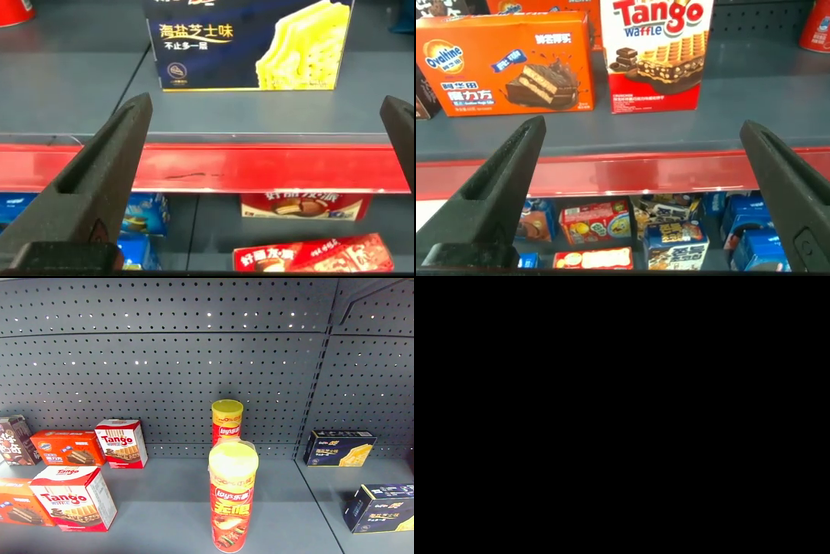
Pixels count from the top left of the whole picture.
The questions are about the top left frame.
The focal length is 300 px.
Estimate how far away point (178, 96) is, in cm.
33.6
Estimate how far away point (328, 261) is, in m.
0.572
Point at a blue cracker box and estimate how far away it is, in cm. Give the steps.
Pixel: (249, 27)
Opposite edges: (147, 26), (348, 24)
Size in the image = sqrt((348 - 147)^2 + (26 - 24)^2) = 201 px
True size: about 20.5 cm
Distance = focal length * true size / size in the image = 300 * 20.5 / 201 = 30.6 cm
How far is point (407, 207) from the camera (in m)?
0.757
